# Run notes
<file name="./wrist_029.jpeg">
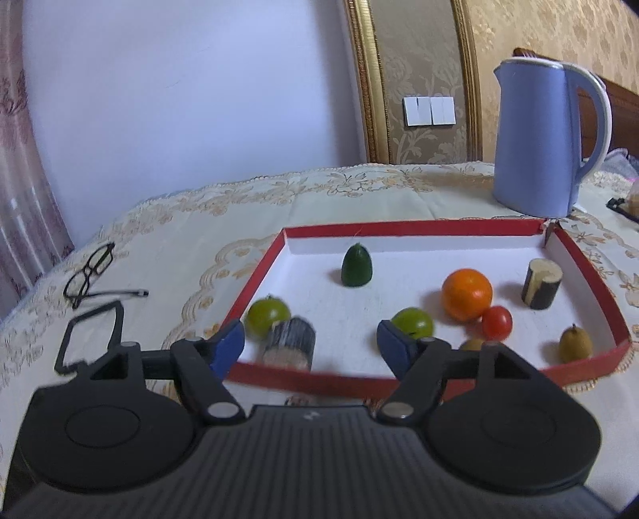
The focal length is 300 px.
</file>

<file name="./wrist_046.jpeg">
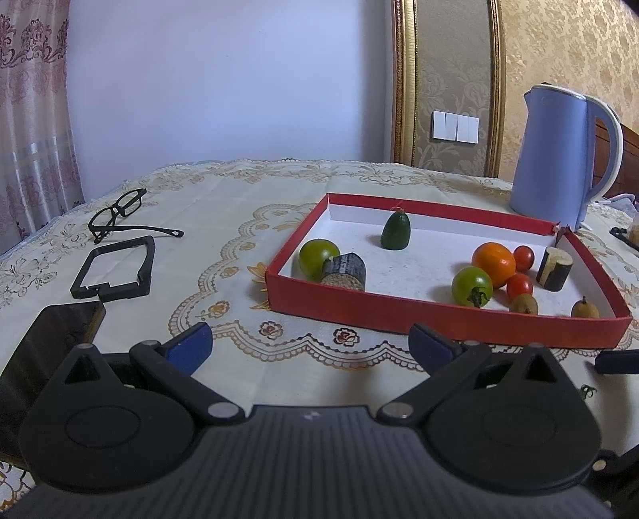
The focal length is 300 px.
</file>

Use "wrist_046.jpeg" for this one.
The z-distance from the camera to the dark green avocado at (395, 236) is 0.291 m.
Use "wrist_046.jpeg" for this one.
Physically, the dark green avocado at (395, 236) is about 0.041 m in length.
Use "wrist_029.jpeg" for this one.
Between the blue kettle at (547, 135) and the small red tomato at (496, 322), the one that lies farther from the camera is the blue kettle.
